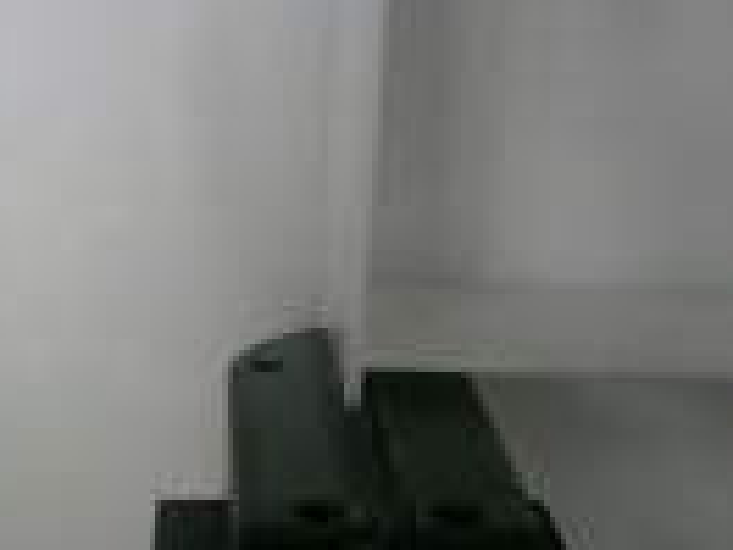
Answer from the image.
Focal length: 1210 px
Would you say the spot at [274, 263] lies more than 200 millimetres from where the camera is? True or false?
False.

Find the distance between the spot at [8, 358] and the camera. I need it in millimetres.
Looks like 120 millimetres.

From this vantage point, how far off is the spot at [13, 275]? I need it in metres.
The spot at [13, 275] sits about 0.117 metres away.

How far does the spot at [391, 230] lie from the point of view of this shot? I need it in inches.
About 4.9 inches from the camera.

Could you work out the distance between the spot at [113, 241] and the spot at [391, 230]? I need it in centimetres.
Best guess: 2.8 centimetres.

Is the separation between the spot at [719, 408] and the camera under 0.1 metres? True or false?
False.

